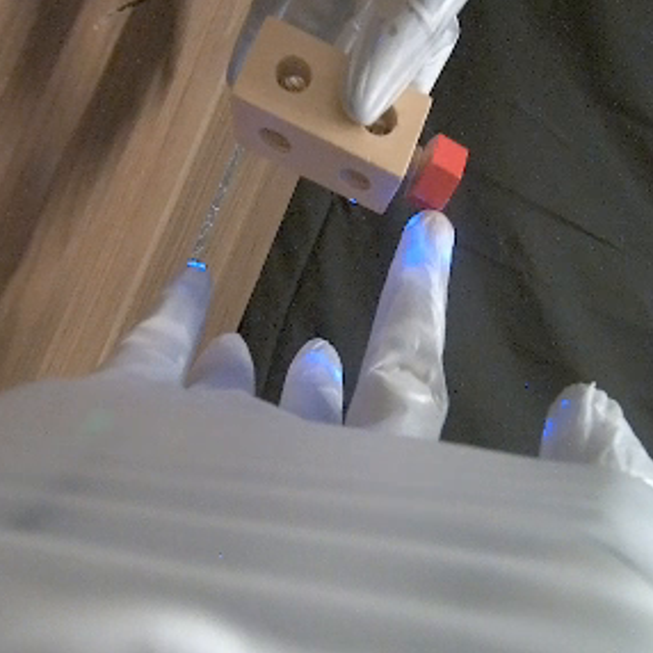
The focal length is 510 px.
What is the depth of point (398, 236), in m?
0.675
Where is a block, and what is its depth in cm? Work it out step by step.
Position in the image: (329, 117)
Opposite edges: (242, 72), (410, 160)
Span in the image = √((410 − 242)² + (160 − 72)²) = 190 px
True span ≈ 5.9 cm
Distance from the camera = focal length × true span ÷ span in the image = 510 × 5.9 ÷ 190 = 15.8 cm
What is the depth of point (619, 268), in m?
0.694
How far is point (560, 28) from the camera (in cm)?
71.6
